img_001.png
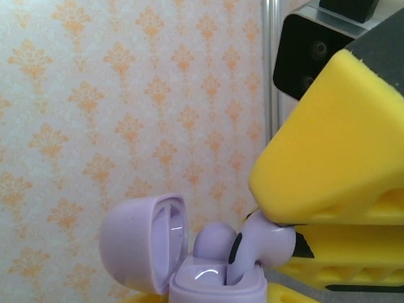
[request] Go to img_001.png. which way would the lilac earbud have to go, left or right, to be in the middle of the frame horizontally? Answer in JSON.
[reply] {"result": "left"}
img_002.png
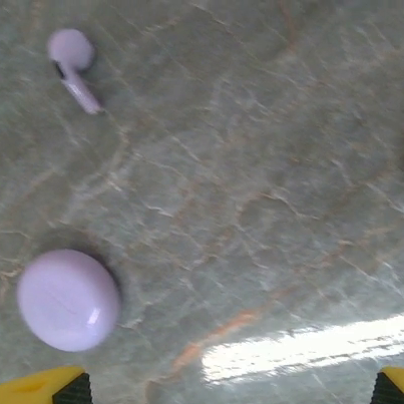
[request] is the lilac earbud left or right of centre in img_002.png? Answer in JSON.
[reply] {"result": "left"}
